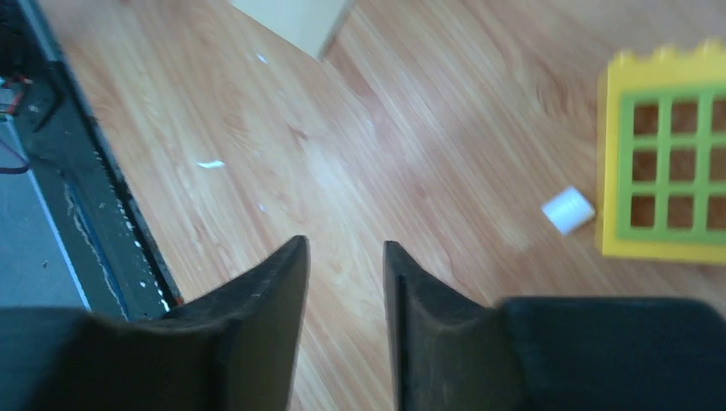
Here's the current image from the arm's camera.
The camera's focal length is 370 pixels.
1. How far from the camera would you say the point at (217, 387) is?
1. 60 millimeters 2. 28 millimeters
1. 60 millimeters
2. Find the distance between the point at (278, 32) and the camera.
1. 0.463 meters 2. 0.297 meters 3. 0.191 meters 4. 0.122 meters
2. 0.297 meters
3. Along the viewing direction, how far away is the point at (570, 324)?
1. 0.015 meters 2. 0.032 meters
2. 0.032 meters
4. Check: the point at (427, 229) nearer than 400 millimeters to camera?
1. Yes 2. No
1. Yes
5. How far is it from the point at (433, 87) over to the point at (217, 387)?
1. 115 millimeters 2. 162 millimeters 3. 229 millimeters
3. 229 millimeters
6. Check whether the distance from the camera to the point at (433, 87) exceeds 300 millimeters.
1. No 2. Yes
1. No
